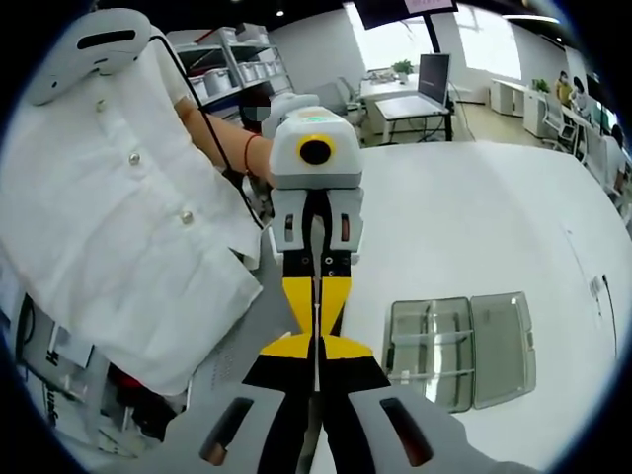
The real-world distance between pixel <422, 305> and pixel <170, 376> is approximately 33.6 cm.
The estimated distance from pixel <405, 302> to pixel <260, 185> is 124.8 cm.
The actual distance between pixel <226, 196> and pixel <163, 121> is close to 13.4 cm.
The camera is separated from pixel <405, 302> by 26.7 cm.
